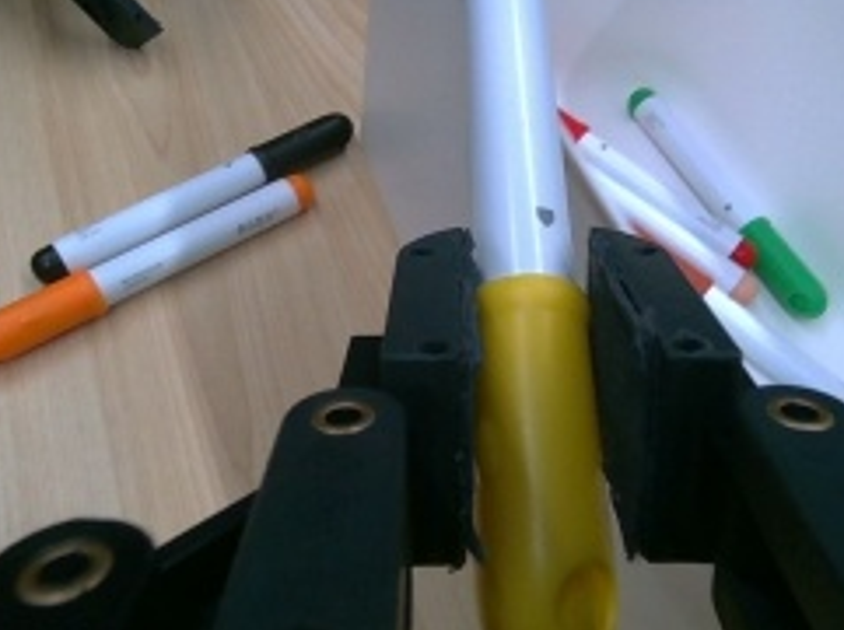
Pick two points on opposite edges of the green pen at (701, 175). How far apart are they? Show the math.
Actual size ≈ 12.9 cm
Edge pixels: (635, 96), (818, 313)
Size in the image = √((818 - 635)² + (313 - 96)²) = 284 px
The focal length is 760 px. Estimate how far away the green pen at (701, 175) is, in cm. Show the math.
Depth = focal length × actual size / size in the image = 760 × 12.9 / 284 = 34.5 cm
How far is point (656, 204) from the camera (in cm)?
32.4
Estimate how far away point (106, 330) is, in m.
0.27
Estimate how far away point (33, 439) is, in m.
0.24
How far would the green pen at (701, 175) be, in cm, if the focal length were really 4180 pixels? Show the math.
Depth = focal length × actual size / size in the image = 4180 × 12.9 / 284 = 189.9 cm
